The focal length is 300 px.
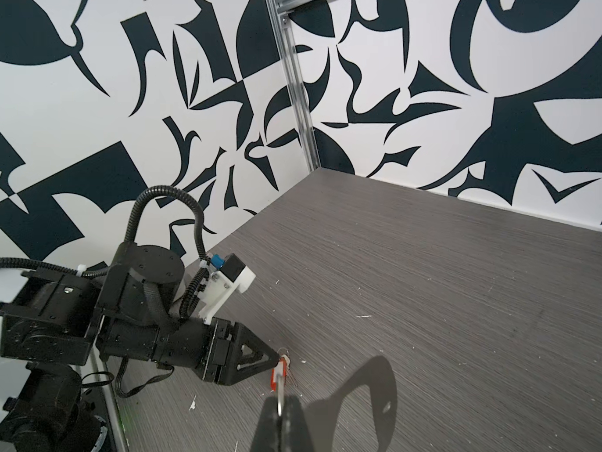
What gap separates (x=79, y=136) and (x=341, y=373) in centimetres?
63.5

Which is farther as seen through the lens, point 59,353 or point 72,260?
point 72,260

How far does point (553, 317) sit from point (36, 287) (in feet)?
1.987

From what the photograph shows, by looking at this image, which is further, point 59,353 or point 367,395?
point 367,395

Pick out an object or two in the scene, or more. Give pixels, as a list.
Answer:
- keyring (279, 393)

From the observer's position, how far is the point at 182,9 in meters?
0.636

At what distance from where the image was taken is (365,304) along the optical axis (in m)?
0.488

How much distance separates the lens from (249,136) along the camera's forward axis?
816 mm

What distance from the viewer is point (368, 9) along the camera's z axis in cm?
61.8

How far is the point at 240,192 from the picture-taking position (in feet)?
2.761

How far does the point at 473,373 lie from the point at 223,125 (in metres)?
0.702

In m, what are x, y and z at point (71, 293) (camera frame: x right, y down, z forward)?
(-0.234, 0.064, 0.281)

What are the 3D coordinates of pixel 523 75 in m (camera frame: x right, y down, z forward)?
(0.344, -0.217, 0.497)

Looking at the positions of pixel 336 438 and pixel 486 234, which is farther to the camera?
pixel 486 234

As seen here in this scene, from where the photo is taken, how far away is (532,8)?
456 millimetres

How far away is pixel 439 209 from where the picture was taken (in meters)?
0.635

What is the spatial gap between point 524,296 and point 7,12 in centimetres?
90.1

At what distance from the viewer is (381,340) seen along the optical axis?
17.02 inches
